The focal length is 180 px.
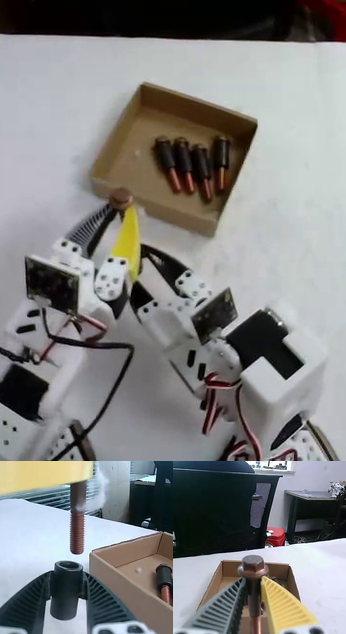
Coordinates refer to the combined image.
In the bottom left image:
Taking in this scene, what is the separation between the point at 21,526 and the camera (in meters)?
0.481

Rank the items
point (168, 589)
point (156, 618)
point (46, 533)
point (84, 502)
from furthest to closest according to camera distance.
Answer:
point (46, 533)
point (168, 589)
point (156, 618)
point (84, 502)

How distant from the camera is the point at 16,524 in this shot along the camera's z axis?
0.497 meters

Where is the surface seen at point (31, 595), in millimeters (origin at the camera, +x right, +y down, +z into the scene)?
(-31, 27, 102)

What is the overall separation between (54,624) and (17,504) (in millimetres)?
623

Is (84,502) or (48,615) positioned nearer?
(84,502)

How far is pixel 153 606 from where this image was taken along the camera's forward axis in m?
0.179

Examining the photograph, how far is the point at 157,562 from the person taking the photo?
31.2cm

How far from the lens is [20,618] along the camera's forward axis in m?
0.085

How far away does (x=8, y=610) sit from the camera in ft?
0.291

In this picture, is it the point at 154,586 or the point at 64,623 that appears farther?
the point at 154,586

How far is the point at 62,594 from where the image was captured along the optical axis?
0.397 feet

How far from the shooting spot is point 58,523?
51.3 centimetres

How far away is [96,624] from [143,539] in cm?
23.4

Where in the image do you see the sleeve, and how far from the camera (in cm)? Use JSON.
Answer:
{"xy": [67, 595], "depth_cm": 12.1}

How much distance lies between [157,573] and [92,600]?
0.195 meters

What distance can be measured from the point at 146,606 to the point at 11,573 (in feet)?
0.679

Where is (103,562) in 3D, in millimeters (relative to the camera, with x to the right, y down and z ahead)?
(22, 19, 226)
